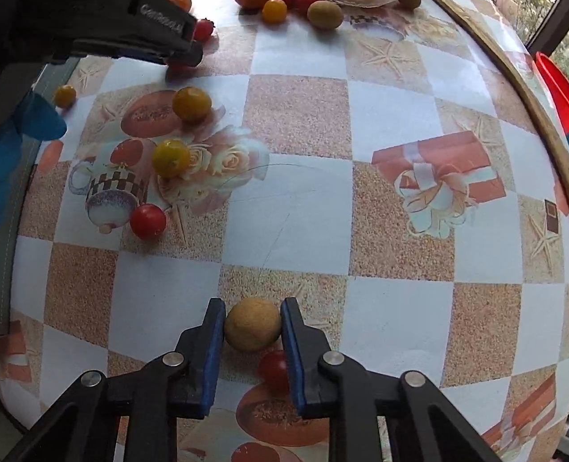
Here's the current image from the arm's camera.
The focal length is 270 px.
Query: What's the depth of point (407, 126) in this frame?
a: 0.336 meters
b: 0.154 meters
Result: b
Query: Point (405, 46) and the small red tomato seen at (274, 370): distance?
a: 0.115 meters
b: 0.246 meters
c: 0.526 meters
Result: b
Query: depth from camera for point (453, 139)
a: 0.217 meters
b: 0.152 meters
Result: b
Query: What's the distance from my viewpoint to the small red tomato seen at (274, 370)?
a: 0.117 meters
b: 0.225 meters
c: 0.434 meters
d: 0.060 meters
Result: a
